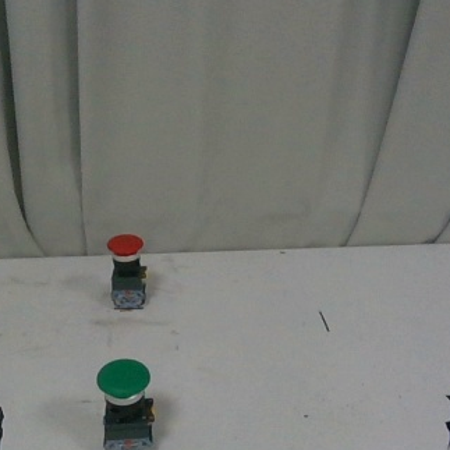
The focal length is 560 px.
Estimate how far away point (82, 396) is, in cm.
48.7
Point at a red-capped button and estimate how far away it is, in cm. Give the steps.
Location: (123, 244)
Edges: (107, 245), (142, 245)
Size in the image = 142 − 107 = 35 px
Physical size ≈ 3.6 cm
Distance = focal length × physical size ÷ size in the image = 560 × 3.6 ÷ 35 = 57.6 cm
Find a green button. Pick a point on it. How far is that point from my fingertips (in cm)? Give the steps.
Where the fingertips would meet: pixel (204, 409), depth ≈ 10.0 cm
Green button: pixel (123, 379), depth ≈ 39.1 cm
Forward = object depth − fingertip depth = 39.1 − 10.0 = 29.1 cm
Right of the fingertips ≈ -3.4 cm
Down from the fingertips ≈ 4.4 cm
Straight-line distance = √(forward² + right² + down²) = √(29.1² + (-3.4)² + 4.4²) = 29.6 cm
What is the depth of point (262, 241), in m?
0.700
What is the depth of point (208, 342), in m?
0.549
